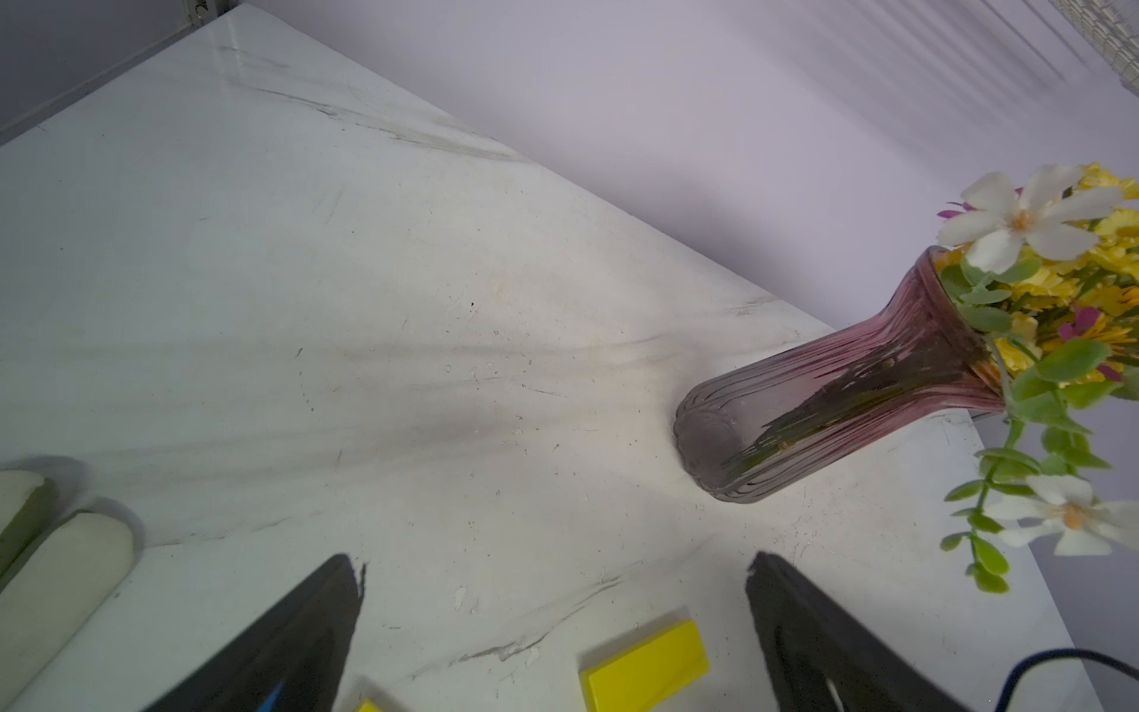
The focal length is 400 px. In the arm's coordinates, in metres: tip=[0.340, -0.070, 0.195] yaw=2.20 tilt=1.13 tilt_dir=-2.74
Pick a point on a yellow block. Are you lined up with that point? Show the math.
Yellow block: at (630, 683)
Going straight down, the gripper lands at: (427, 620)
Error right in the image ≈ 0.134 m
Error up in the image ≈ -0.030 m
Image right, in the arm's axes = (cos(yaw), sin(yaw)) = (cos(2.20), sin(2.20)) = (-0.589, 0.808)
Image up, in the arm's axes = (-sin(yaw), cos(yaw)) = (-0.808, -0.589)
Move = error right * image right + error up * image up = 0.134 * (-0.589, 0.808) + (-0.030) * (-0.808, -0.589) = (-0.055, 0.126) m
Goal = tip + move = (0.340, -0.070) + (-0.055, 0.126) = (0.285, 0.056) m
Distance to move = sqrt((-0.055)^2 + 0.126^2) = 0.137 m
Lined up (within 0.02 m)? 0.137 >= 0.02, so no
